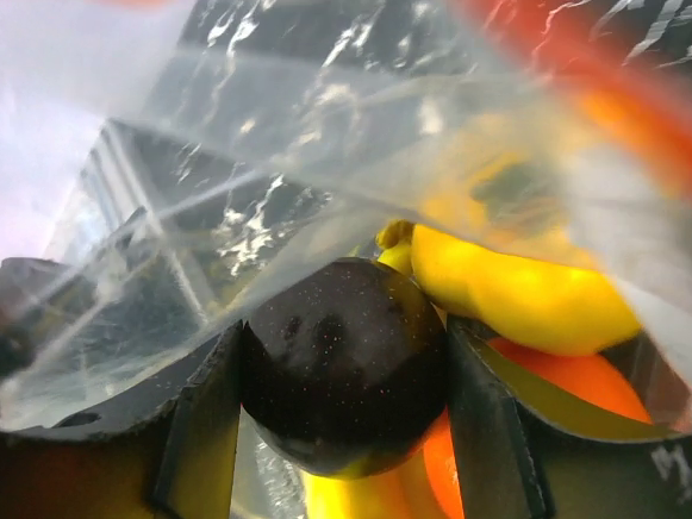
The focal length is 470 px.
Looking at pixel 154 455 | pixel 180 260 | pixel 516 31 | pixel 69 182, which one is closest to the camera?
pixel 154 455

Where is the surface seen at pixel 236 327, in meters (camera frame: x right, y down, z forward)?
(-0.032, 0.020, 0.135)

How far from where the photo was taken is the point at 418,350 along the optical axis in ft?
0.413

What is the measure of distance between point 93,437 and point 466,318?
0.113 meters

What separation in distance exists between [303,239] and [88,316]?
0.157 m

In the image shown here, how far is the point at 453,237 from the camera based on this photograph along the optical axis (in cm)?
15.2

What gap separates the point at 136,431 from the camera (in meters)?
0.068

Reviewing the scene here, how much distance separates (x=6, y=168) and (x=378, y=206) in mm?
486

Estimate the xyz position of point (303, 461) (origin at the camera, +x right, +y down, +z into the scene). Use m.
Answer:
(-0.012, 0.055, 0.125)

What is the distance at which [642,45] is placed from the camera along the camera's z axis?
19.5 centimetres

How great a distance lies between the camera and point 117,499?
63mm

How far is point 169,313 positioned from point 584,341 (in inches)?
12.32

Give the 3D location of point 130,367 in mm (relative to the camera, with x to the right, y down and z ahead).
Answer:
(-153, 76, 330)

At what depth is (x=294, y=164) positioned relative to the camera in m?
0.325

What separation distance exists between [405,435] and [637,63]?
0.602 ft

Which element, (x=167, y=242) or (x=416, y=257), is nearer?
(x=416, y=257)

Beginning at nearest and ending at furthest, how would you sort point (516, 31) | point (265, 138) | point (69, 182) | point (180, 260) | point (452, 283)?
1. point (452, 283)
2. point (516, 31)
3. point (265, 138)
4. point (180, 260)
5. point (69, 182)

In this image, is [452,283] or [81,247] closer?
[452,283]

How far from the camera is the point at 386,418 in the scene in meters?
0.119

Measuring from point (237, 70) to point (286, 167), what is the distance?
119 millimetres

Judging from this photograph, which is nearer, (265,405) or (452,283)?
(265,405)

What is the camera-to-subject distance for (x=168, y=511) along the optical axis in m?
0.079

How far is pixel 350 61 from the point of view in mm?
306
